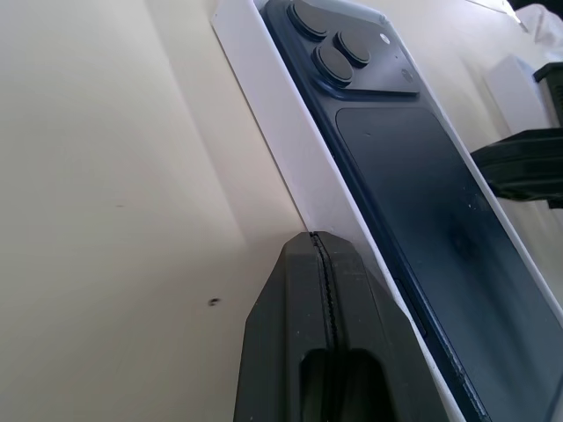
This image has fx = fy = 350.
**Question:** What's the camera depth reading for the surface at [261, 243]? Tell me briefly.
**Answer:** Roughly 3.9 inches.

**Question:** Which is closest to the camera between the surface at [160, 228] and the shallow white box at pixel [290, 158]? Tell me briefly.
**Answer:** The surface at [160, 228], by the look of it.

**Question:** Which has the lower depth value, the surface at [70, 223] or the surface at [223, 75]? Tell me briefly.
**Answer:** Closer: the surface at [70, 223]

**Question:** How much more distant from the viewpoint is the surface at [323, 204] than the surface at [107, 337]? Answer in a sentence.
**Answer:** It's 1.1 inches farther away.

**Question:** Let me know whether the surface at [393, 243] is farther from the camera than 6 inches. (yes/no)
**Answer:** No

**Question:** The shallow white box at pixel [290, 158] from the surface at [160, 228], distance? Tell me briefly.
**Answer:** Looks like 1.7 inches.

